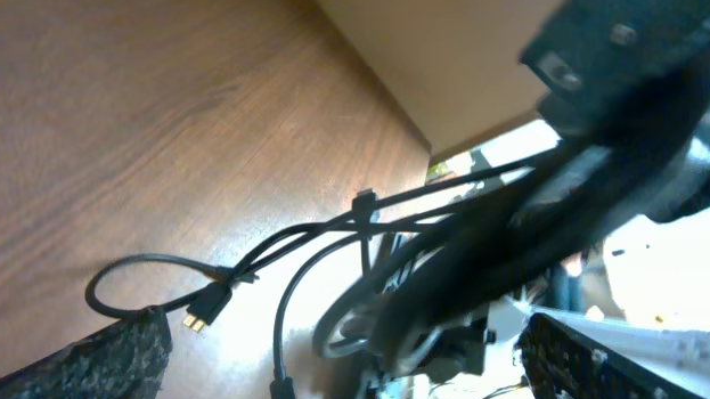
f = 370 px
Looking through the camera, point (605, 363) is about 70 millimeters away.
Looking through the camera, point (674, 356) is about 312 millimeters away.
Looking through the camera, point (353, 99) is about 705 millimeters away.
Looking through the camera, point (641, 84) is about 134 millimeters away.
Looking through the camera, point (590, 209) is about 132 millimeters away.
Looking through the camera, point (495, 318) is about 373 millimeters away.
